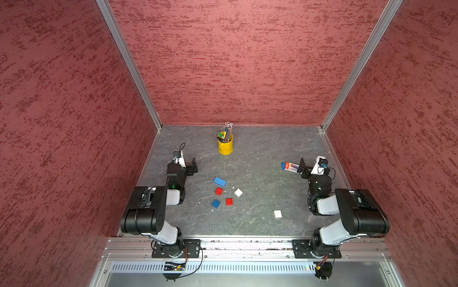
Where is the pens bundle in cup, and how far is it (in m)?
(224, 137), 1.018 m
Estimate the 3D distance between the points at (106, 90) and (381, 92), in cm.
123.7
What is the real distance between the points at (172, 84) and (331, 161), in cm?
106.4
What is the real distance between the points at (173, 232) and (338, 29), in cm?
111.4
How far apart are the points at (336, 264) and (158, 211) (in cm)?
75.7
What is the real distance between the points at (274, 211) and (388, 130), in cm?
62.3
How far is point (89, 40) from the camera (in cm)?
66.6
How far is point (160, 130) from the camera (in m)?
1.255
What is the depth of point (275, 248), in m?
0.769
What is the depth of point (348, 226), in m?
0.474
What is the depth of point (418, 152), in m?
0.634
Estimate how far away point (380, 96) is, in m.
0.799
